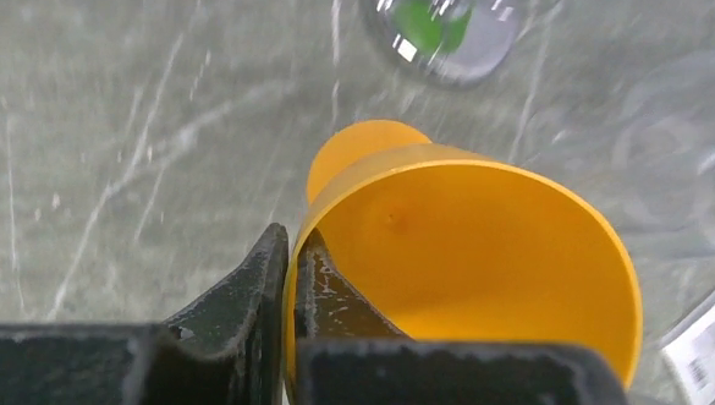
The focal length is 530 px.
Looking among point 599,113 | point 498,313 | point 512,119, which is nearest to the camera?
point 498,313

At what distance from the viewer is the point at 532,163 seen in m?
0.483

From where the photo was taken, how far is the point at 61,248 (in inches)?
12.78

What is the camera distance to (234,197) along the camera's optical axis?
372 mm

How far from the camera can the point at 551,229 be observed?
0.486ft

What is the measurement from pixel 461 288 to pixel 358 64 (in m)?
0.283

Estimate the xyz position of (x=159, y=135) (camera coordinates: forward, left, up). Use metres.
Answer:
(0.355, 0.138, 0.047)

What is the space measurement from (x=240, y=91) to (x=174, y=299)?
0.508 ft

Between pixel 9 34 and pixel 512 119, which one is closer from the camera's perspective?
pixel 9 34

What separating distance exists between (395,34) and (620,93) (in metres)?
0.257

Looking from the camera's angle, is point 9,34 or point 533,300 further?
point 9,34

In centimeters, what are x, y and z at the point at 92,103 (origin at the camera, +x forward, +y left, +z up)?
(34.0, 17.9, 6.7)

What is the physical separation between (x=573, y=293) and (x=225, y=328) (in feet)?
0.346

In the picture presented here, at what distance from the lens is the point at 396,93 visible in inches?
17.11

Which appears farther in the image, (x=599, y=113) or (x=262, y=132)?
(x=599, y=113)

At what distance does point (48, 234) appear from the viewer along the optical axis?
1.056ft

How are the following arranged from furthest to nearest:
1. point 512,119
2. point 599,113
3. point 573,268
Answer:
point 599,113, point 512,119, point 573,268

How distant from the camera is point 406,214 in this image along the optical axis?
0.598 feet

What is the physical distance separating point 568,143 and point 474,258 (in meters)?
0.370

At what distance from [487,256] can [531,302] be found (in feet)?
0.062

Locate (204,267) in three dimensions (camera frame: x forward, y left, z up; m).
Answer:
(0.360, 0.106, -0.044)

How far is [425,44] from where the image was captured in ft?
1.425

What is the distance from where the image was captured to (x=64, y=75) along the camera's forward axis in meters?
0.334
